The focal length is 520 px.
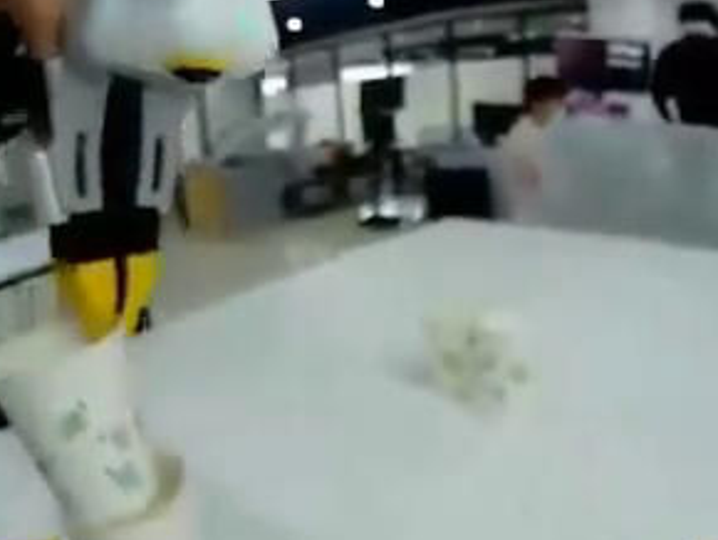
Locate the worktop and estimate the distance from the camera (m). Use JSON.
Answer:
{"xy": [592, 464], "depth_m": 0.357}

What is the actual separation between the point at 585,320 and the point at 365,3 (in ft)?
19.469

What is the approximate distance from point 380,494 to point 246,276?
12.091 ft

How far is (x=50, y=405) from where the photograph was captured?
178mm

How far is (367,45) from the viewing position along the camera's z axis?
226.07 inches

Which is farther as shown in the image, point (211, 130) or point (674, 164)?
point (211, 130)

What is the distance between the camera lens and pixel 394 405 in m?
0.480

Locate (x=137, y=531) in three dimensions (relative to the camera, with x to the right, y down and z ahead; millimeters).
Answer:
(-104, 118, 205)

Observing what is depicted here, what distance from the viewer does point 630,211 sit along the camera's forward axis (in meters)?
1.058

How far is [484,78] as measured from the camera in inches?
219.43

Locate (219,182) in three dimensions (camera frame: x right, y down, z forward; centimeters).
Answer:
(-146.0, -94.0, 534.3)

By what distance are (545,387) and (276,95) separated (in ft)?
19.655

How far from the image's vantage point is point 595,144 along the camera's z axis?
109.7cm

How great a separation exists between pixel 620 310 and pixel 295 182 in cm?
542.5

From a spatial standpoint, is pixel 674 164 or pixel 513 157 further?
pixel 513 157

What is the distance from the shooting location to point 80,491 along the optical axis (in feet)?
0.634

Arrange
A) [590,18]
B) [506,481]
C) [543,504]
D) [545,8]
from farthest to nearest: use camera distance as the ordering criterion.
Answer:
1. [545,8]
2. [590,18]
3. [506,481]
4. [543,504]

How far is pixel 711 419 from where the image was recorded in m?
0.381
